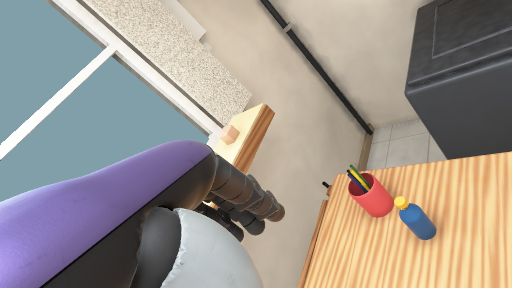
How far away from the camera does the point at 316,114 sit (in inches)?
81.05

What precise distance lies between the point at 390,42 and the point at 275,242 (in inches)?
58.02

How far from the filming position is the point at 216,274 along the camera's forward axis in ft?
0.398

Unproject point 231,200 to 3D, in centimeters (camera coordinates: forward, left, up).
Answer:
(26.1, 2.2, -5.2)

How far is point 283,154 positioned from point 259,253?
59.2cm

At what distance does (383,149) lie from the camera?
2316 millimetres

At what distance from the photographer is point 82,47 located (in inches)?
42.92

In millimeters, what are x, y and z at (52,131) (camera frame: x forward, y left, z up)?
(977, 697, 43)

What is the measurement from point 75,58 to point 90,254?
3.978ft

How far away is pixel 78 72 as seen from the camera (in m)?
1.065

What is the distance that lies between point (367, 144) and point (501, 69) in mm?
1355

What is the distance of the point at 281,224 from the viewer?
5.360 feet

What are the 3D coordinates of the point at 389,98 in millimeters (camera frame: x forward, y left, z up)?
(2228, -1043, 356)

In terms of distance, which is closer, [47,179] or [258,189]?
[258,189]

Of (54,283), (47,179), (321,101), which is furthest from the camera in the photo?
(321,101)

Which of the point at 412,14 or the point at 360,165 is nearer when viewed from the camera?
the point at 412,14

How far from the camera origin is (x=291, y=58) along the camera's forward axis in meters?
1.996

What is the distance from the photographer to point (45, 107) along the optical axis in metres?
0.969

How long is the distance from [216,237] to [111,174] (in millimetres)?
54

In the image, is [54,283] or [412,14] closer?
[54,283]

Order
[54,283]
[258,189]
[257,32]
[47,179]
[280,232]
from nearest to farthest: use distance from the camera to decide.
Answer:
1. [54,283]
2. [258,189]
3. [47,179]
4. [280,232]
5. [257,32]

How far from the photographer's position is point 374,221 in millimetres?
1056

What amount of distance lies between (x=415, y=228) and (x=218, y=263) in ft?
2.972
